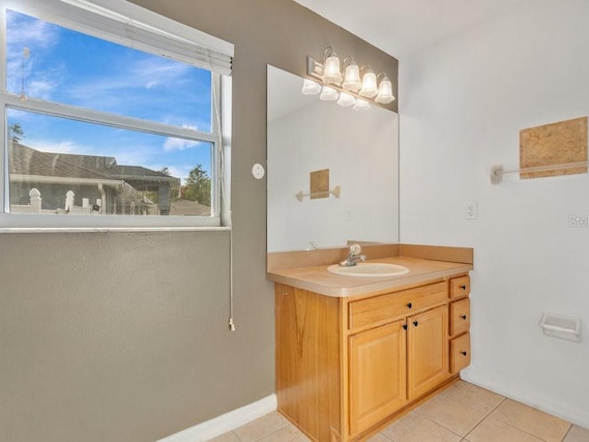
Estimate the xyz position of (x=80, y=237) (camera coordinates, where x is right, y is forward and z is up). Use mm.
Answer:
(-874, 1314, -68)

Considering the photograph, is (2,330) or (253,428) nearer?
(2,330)

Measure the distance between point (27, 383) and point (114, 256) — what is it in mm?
542

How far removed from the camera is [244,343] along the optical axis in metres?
1.73

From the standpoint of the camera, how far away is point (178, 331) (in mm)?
1540

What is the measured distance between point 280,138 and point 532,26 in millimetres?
1638

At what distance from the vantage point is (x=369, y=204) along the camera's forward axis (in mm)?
2404

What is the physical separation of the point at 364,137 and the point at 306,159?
61cm

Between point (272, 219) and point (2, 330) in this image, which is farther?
point (272, 219)

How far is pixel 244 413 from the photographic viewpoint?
1.72 metres

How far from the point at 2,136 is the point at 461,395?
2.69 meters

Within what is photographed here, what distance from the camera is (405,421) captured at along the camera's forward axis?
5.70 feet

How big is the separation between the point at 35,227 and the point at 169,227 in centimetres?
50

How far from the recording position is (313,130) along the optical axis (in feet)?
6.82

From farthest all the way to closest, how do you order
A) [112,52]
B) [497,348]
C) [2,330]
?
1. [497,348]
2. [112,52]
3. [2,330]

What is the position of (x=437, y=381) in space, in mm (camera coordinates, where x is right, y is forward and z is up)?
(852, 1878, -956)

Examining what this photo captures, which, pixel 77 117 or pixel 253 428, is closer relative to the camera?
pixel 77 117

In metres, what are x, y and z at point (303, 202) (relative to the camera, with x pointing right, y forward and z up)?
(0.06, 2.01, 0.12)

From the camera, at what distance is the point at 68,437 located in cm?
129

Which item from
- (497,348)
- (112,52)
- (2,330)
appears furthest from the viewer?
(497,348)

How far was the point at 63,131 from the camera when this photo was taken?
4.41 ft

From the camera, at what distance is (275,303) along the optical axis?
184cm

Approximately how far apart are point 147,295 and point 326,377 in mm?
914
